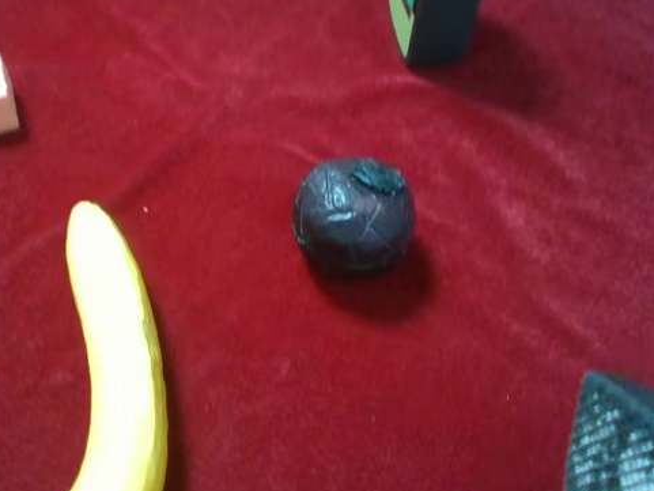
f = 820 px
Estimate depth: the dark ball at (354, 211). 37.1 cm
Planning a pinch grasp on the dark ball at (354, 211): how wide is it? 5.6 cm
